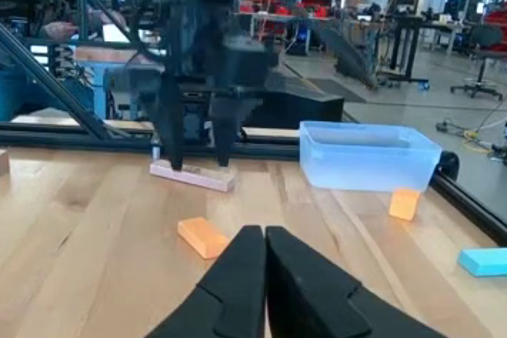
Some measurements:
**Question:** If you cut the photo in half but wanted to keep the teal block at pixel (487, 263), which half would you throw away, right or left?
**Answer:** left

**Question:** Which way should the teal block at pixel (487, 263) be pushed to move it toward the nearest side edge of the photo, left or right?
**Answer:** right

